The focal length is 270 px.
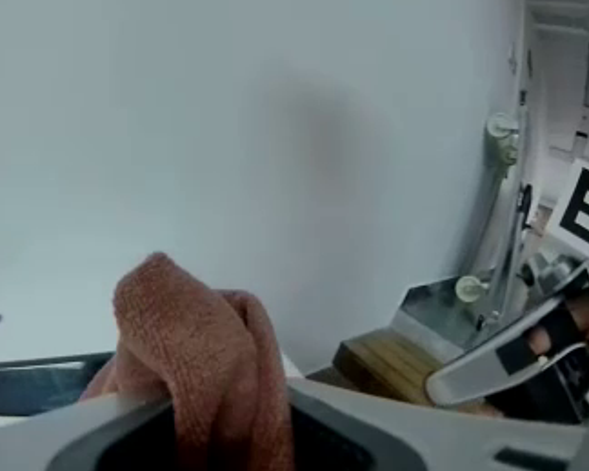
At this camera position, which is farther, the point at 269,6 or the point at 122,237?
the point at 269,6

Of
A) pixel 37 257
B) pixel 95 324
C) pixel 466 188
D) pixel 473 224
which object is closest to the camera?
pixel 95 324

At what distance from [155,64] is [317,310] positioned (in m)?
0.67

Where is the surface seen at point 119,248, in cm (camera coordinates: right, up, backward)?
(-25.6, -1.7, -34.9)

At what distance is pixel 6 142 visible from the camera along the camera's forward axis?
20.6 centimetres

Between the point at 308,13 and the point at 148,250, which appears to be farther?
the point at 308,13

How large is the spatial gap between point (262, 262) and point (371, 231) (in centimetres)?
37.2

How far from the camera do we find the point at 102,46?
0.821ft

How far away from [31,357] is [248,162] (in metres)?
0.41

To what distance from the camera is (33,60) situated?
200 mm

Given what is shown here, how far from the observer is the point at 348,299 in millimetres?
837

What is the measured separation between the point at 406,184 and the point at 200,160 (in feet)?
2.14

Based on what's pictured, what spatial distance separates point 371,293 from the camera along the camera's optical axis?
92.9cm

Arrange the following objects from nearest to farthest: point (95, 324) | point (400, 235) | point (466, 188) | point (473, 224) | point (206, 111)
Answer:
1. point (95, 324)
2. point (206, 111)
3. point (400, 235)
4. point (466, 188)
5. point (473, 224)

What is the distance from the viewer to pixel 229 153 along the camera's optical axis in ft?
1.40

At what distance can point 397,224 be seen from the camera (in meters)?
0.88

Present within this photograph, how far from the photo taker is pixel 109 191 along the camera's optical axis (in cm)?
31.7

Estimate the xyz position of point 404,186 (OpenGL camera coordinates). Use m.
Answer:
(0.335, 0.148, -0.831)

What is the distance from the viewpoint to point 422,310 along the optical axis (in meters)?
1.20

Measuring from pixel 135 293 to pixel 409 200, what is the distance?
36.19 inches

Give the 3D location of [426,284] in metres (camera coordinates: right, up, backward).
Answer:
(0.631, -0.225, -1.280)

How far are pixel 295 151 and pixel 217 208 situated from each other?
7.40 inches
